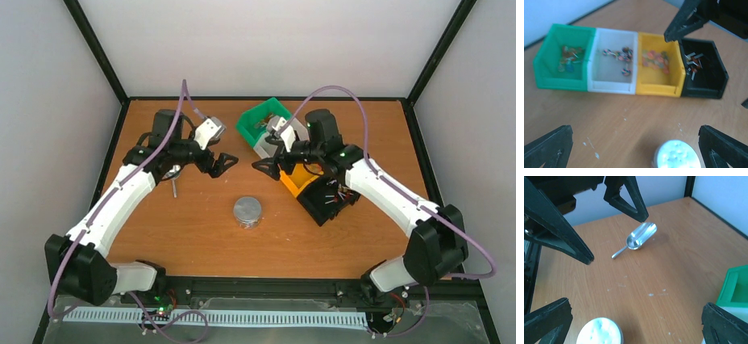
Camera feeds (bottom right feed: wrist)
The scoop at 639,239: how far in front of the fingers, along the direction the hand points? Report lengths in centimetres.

37.0

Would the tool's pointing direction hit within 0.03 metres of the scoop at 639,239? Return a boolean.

False

